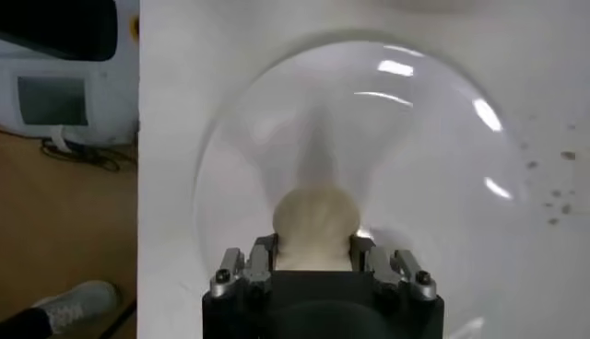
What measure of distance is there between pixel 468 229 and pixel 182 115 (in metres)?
0.32

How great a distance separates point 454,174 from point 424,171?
3.1cm

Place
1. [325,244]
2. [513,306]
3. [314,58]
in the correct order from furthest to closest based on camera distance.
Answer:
[513,306], [314,58], [325,244]

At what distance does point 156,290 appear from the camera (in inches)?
11.96

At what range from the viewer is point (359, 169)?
0.30 m

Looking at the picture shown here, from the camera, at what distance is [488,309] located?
0.32 metres

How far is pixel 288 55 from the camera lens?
303mm

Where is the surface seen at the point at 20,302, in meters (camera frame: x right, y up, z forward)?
(-0.960, -0.456, 1.039)

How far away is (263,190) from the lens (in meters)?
0.30

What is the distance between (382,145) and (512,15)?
0.630 ft

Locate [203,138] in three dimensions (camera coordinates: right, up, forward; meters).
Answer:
(-0.096, 0.032, 0.303)

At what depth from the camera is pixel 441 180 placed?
1.011ft

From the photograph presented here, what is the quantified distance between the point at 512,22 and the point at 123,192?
1126mm

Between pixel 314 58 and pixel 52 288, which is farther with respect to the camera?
pixel 52 288

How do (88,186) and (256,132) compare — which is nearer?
(256,132)

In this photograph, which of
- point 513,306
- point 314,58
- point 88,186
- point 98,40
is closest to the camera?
point 314,58

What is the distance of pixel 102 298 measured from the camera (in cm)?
101.6

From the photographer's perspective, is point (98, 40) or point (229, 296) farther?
point (98, 40)

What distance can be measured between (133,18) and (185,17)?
2.055 ft

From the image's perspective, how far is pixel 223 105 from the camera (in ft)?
0.99

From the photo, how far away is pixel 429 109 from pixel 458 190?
0.09 m

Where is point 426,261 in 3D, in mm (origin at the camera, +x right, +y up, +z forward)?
(133, -94, 313)

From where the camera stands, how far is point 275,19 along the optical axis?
0.990 feet
